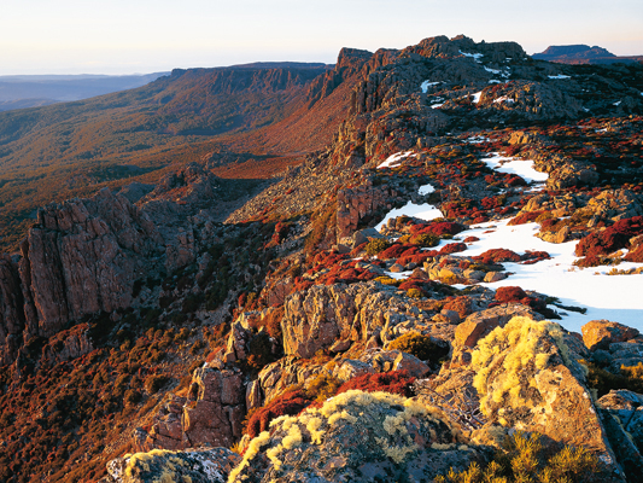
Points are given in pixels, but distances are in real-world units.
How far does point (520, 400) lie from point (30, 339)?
56.3 m

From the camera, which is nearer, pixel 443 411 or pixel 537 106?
pixel 443 411

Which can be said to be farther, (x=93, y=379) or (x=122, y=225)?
(x=122, y=225)

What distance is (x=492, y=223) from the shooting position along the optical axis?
107 ft

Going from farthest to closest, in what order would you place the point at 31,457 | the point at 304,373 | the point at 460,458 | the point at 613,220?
1. the point at 31,457
2. the point at 613,220
3. the point at 304,373
4. the point at 460,458

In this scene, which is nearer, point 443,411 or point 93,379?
point 443,411

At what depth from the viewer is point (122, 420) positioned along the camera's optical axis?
31.5 metres

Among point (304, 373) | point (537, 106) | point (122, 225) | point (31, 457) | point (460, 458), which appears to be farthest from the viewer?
point (537, 106)

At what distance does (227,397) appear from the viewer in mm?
20006

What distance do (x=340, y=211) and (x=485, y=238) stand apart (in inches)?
686

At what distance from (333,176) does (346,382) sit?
6245 centimetres

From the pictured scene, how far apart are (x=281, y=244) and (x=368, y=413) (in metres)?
43.1

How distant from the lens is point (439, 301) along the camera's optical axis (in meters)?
17.7

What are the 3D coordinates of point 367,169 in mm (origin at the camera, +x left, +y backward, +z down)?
(-7385, -55409, -11593)

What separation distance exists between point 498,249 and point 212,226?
149 ft

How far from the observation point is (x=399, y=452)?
21.0 ft

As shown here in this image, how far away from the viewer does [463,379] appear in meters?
9.16

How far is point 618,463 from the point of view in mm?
5978

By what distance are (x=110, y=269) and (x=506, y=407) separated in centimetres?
5080

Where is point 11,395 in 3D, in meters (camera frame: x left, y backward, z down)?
(35.80, -38.92, 17.76)

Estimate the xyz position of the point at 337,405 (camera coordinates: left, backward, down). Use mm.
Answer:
(-332, -7311, 3490)

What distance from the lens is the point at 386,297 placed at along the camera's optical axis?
18.5 m

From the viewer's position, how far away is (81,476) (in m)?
26.3
